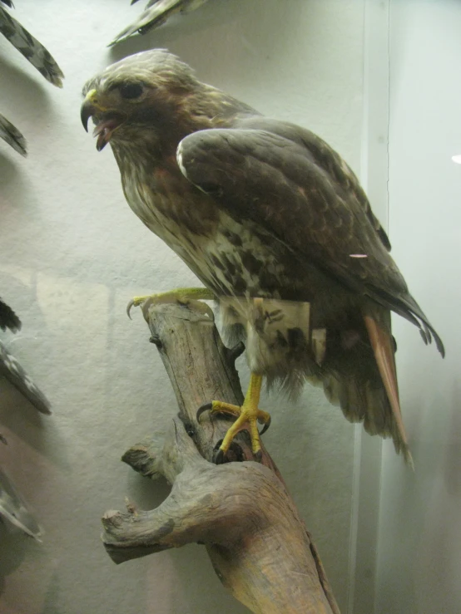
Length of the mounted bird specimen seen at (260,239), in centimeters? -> 47
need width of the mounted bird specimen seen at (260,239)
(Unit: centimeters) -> 24
